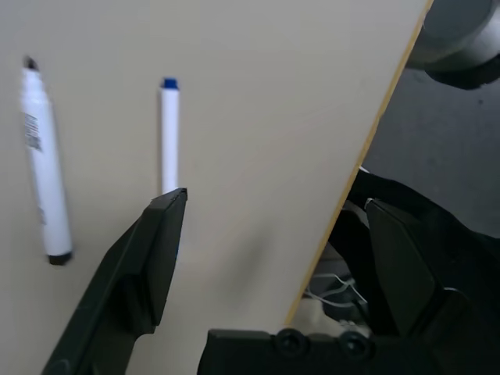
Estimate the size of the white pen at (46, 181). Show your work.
True size: about 13.3 cm
Endpoints: (29, 58), (59, 264)
Apparent size = sqrt((59 - 29)^2 + (264 - 58)^2) = 208 px
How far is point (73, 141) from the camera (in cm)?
18.5
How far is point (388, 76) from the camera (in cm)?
19.8
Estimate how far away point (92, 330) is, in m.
0.06
